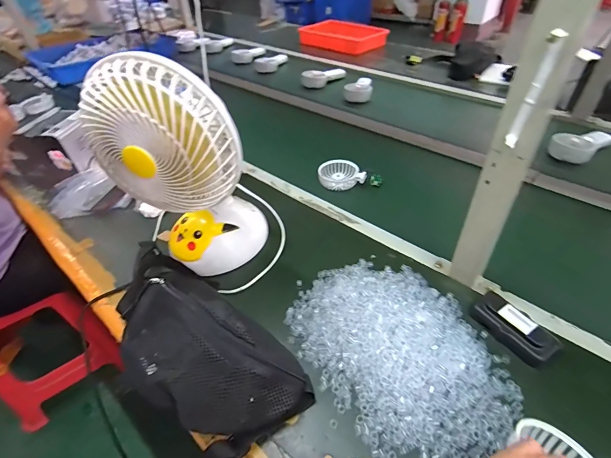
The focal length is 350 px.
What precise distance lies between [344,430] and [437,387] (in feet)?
0.40

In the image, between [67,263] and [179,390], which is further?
[67,263]

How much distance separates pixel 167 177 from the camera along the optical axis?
446mm

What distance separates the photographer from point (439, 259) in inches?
22.90

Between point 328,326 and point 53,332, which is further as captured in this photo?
point 53,332

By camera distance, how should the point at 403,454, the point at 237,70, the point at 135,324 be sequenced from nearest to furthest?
the point at 403,454 → the point at 135,324 → the point at 237,70

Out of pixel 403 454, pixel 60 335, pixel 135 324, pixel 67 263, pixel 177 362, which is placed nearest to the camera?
pixel 403 454

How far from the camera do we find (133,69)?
1.252ft

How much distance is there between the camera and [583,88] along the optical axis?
929mm

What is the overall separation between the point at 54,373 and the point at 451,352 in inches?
45.79

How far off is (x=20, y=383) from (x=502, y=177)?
1358 mm

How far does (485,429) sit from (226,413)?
29.2 cm

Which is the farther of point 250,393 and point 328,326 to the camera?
point 328,326

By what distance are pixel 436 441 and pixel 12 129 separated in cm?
95.5

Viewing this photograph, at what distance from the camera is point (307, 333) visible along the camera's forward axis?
490 mm

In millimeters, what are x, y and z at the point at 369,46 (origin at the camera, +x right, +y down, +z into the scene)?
(277, -797, 1516)

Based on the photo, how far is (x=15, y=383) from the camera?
3.384 ft

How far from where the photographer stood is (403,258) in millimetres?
588

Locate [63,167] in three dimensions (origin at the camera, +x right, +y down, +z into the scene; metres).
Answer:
(-0.519, -0.132, 0.745)

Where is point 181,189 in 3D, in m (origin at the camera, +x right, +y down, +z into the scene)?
(-0.162, -0.051, 0.453)

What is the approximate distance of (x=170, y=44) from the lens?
1.58m

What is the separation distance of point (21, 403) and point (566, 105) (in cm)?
181.9

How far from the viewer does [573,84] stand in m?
0.95
